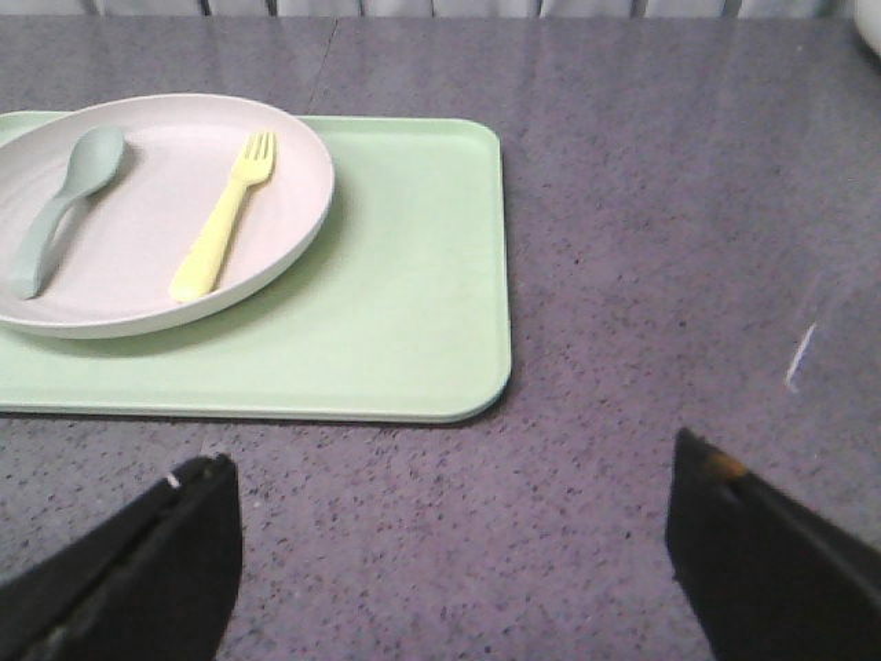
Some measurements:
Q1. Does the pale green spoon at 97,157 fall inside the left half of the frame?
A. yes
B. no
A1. A

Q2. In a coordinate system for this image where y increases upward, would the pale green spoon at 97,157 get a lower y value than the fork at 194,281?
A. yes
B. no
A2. B

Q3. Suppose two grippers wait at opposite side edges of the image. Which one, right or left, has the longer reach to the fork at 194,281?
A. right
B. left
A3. A

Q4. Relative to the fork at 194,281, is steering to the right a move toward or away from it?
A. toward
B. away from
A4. B

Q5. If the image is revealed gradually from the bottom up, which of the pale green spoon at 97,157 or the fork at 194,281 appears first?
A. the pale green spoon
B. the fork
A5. B

